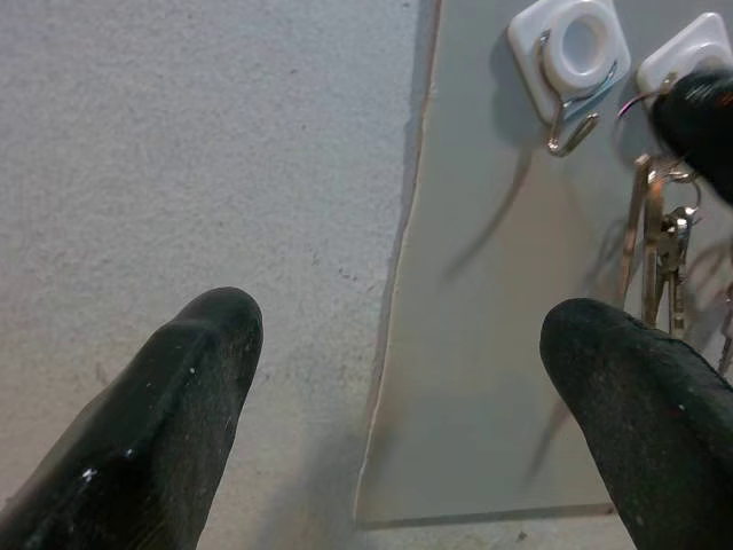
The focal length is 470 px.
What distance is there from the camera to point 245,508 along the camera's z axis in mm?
191

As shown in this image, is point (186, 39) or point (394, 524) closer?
point (186, 39)

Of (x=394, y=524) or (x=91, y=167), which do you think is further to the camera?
(x=394, y=524)

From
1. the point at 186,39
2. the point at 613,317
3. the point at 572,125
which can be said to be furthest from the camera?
the point at 572,125

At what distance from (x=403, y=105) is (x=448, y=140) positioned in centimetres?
2.1

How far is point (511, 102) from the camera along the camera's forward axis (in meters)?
0.173

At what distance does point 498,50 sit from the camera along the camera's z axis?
167mm

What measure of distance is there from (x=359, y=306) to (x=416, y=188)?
1.97 inches

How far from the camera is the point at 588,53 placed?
16.9cm

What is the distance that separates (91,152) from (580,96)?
0.174 meters

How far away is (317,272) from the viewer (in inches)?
6.82

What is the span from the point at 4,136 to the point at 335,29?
0.107 metres

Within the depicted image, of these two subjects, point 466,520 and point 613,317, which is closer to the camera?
point 613,317

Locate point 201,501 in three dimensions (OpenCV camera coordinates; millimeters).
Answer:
(-25, 34, 70)

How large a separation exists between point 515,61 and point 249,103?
0.098m

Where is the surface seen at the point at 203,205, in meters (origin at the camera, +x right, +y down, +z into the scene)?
(-0.056, -0.024, 0.157)

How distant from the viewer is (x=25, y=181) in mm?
142

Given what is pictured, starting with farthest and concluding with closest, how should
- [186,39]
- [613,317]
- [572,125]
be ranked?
[572,125], [186,39], [613,317]

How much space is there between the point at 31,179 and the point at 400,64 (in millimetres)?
125

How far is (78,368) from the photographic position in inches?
6.30

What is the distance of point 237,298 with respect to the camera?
0.323 ft

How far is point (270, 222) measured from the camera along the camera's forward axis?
16.4cm

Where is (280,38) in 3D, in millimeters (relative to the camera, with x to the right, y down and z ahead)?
(-29, -78, 150)
